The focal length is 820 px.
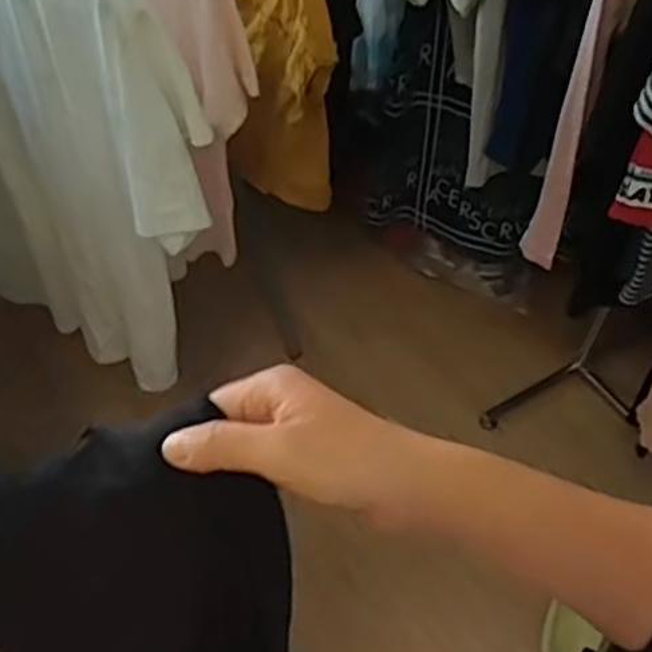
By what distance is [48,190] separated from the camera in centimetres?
114.9

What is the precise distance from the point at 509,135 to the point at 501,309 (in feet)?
1.530

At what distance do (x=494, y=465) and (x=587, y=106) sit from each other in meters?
0.874

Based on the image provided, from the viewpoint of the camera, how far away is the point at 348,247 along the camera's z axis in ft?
5.963

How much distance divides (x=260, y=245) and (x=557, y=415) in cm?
74.1

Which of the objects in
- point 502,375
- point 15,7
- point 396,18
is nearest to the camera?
point 15,7

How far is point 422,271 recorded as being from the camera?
194.8 centimetres

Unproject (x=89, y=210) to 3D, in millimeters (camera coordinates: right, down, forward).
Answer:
(-314, -155, 1114)

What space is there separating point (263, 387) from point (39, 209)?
89.0 centimetres

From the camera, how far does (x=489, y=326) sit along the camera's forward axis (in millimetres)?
1802

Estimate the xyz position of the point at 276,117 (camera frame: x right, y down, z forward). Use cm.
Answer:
(-7.2, -30.9, 120.7)

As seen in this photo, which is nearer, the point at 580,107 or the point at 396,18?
the point at 580,107

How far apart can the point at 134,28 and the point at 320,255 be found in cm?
96.0

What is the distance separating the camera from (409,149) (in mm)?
1694

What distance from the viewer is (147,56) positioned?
0.909 meters

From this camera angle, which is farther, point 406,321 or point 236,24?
point 406,321

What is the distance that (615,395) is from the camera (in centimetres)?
176.5

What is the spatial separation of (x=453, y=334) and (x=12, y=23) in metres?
1.138

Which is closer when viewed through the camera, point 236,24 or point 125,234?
point 236,24

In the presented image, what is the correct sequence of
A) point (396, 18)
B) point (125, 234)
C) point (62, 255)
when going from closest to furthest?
point (125, 234) < point (62, 255) < point (396, 18)

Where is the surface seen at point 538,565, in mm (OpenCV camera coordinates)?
(103, 115, 395)

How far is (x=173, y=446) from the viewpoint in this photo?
15.75 inches

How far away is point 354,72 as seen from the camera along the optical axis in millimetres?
1591
